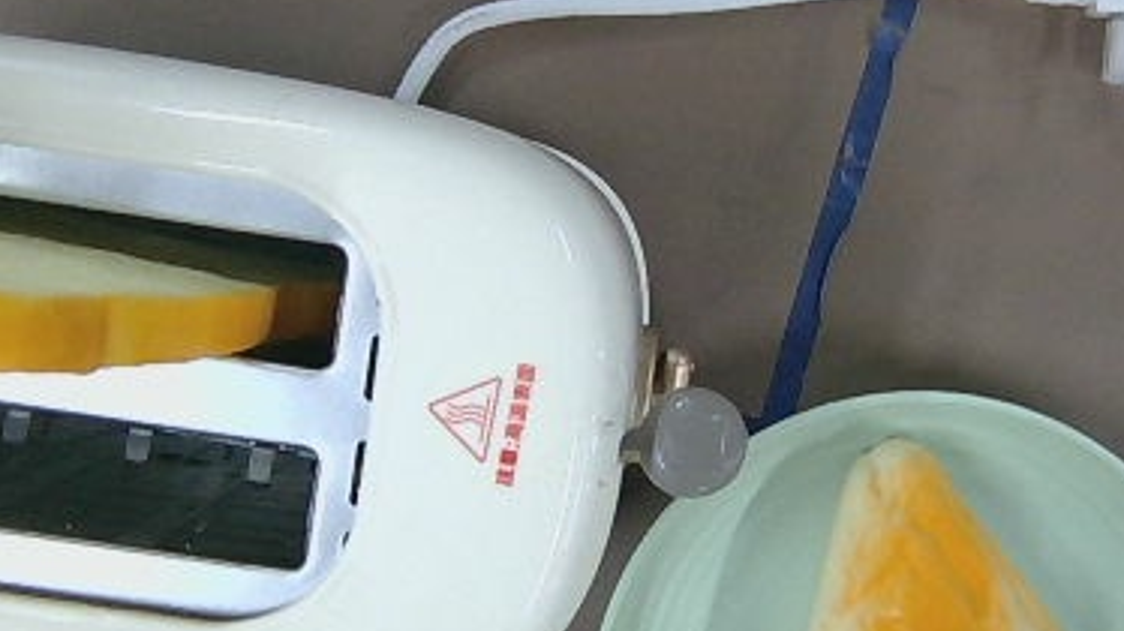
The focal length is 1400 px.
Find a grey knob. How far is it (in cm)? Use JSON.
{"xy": [686, 443], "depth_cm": 30.4}
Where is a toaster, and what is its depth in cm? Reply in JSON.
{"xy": [353, 518], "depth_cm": 28.4}
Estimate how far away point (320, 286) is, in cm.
30.3
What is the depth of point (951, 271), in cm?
43.7
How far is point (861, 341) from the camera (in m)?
0.438
